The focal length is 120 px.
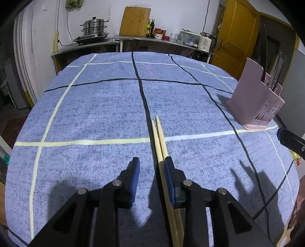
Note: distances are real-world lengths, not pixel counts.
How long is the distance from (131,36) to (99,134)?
1.314 meters

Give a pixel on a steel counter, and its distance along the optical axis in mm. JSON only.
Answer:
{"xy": [156, 41], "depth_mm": 877}

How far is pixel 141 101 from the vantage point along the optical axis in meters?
0.195

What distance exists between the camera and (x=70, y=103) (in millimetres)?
169

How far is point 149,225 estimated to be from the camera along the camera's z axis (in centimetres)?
8.2

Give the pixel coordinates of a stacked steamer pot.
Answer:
(94,26)

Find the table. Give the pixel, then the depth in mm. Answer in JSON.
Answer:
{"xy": [91, 113], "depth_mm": 160}

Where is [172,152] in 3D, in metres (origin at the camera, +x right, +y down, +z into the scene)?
(0.027, 0.027, 0.139)

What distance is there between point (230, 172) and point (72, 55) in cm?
148.0

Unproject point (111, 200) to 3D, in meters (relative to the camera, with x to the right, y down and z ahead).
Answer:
(-0.024, 0.042, 0.059)

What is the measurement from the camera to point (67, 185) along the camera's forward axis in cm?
9.1

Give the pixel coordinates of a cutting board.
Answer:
(137, 21)

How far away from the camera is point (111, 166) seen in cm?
11.7

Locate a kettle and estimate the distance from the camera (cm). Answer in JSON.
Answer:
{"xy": [206, 41], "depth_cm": 88.7}

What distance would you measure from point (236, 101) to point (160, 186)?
256 millimetres

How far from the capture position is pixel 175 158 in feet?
0.444

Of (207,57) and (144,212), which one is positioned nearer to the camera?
(144,212)

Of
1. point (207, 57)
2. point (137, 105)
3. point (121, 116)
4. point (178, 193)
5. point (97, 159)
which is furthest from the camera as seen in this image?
point (207, 57)

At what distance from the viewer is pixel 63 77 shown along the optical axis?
23.5cm

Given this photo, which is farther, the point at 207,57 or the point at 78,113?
the point at 207,57

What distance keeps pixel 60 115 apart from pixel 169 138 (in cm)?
17.7

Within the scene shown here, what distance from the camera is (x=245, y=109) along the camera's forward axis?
0.633ft
